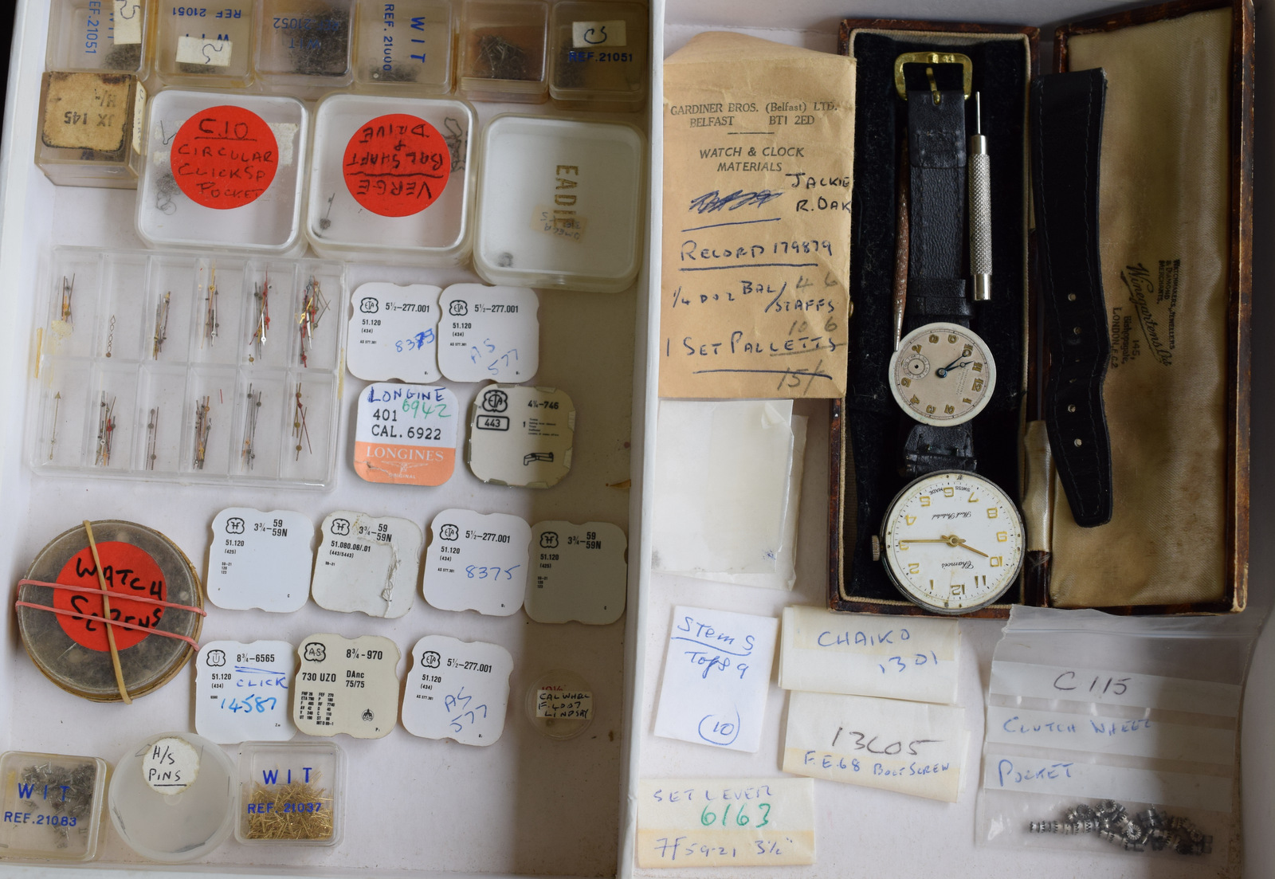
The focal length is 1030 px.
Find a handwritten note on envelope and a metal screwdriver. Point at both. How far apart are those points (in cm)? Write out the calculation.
Handwritten note on envelope: pixel (756, 220), depth: about 31.5 cm
Metal screwdriver: pixel (979, 207), depth: about 31.4 cm
Difference in the image plane: about 6.8 cm
Depth difference = 31.5 - 31.4 = 0.1 cm
Total distance = sqrt(difference in the image plane^2 + depth difference^2) = sqrt(6.8^2 + 0.1^2) = 6.8 cm
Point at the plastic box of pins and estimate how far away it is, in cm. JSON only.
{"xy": [188, 367], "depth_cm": 30.7}
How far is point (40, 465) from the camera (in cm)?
30.2
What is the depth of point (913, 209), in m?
0.32
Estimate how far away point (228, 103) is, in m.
0.31
